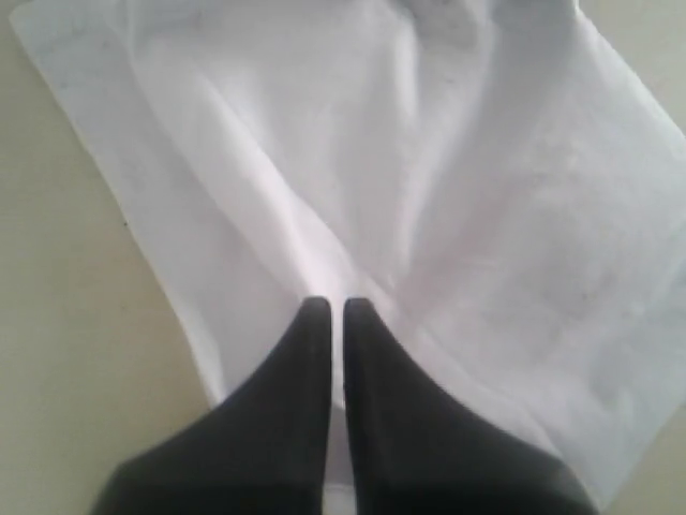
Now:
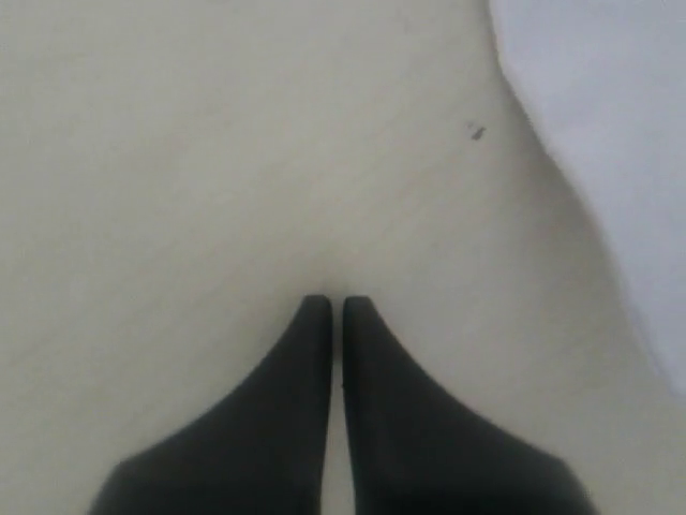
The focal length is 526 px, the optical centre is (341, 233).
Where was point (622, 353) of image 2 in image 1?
[502, 148]
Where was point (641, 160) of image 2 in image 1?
[520, 58]
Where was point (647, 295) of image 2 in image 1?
[519, 123]
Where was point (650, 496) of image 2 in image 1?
[513, 229]
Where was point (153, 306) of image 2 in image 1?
[268, 59]
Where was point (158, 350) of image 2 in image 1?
[266, 78]
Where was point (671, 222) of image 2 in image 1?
[535, 91]
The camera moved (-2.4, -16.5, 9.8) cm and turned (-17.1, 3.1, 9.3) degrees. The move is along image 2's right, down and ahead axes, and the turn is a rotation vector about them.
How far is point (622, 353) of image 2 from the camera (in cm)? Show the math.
Same point in image 1: (502, 148)
Lens distortion: small
Corrected for the turn = (502, 148) rotated by (17.1, -3.1, -9.3) degrees = (456, -50)
Disparity in y = -50 − 353 = -403 px
Pixels from centre = -50 − 233 = -283 px
Depth = (focal length × move down − pixels from centre × move ahead) / disparity = (526 × (-16.5) − (-283) × 9.8) / (-403) = (-8679 − (-2773.4)) / (-403) = -5905.6 / (-403) = 14.7 cm
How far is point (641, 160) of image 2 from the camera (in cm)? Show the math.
Same point in image 1: (520, 58)
Lens distortion: small
Corrected for the turn = (520, 58) rotated by (17.1, -3.1, -9.3) degrees = (467, -167)
Disparity in y = -167 − 160 = -327 px
Pixels from centre = -167 − 233 = -400 px
Depth = (focal length × move down − pixels from centre × move ahead) / disparity = (526 × (-16.5) − (-400) × 9.8) / (-327) = (-8679 − (-3920)) / (-327) = -4759 / (-327) = 14.6 cm
